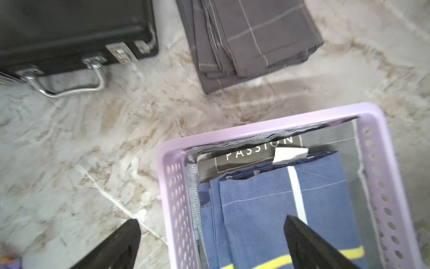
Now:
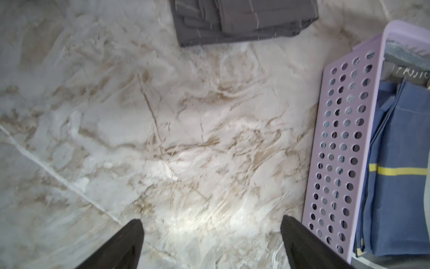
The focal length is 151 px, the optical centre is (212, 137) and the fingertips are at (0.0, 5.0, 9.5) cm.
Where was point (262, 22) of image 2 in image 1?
[271, 60]
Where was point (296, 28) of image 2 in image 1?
[303, 56]
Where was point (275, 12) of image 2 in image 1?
[281, 49]
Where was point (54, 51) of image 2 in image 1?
[120, 118]
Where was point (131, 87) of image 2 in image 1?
[172, 132]
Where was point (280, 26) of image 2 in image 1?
[288, 58]
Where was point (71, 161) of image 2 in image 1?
[133, 196]
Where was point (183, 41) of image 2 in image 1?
[207, 90]
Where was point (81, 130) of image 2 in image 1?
[139, 171]
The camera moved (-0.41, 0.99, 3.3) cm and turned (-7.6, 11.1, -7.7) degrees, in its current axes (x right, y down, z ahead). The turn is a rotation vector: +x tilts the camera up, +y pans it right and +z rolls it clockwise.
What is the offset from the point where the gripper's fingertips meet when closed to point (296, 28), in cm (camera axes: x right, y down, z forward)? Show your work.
In image 1: (303, 56)
Lens distortion: small
With the camera's turn undone = (303, 56) rotated by (7.6, -11.1, 7.7) degrees = (283, 49)
Parallax in y = 49 − 28 = 21 px
Pixels from centre = 49 − 137 = -88 px
Depth = (focal length × move down − pixels from centre × move ahead) / parallax = (151 × 0.99 − (-88) × 3.3) / 21 = (149.49 − (-290.4)) / 21 = 439.89 / 21 = 20.9 cm
Right of the camera ≈ 11.6 cm
Down from the camera ≈ -14.3 cm
Offset = (right, down, depth) − fingertips = (11.6, -14.3, 20.9) − (0.0, 5.0, 9.5) = (11.6, -19.3, 11.4) cm
Would the fingertips close on that exact spot? no
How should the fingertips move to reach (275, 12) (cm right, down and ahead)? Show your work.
In image 1: (281, 49)
Lens distortion: small
With the camera's turn undone = (281, 49) rotated by (7.6, -11.1, 7.7) degrees = (265, 37)
Parallax in y = 37 − 12 = 25 px
Pixels from centre = 37 − 137 = -100 px
Depth = (focal length × move down − pixels from centre × move ahead) / parallax = (151 × 0.99 − (-100) × 3.3) / 25 = (149.49 − (-330)) / 25 = 479.49 / 25 = 19.2 cm
Right of the camera ≈ 8.0 cm
Down from the camera ≈ -15.0 cm
Offset = (right, down, depth) − fingertips = (8.0, -15.0, 19.2) − (0.0, 5.0, 9.5) = (8.0, -20.0, 9.7) cm
Would the fingertips close on that exact spot? no
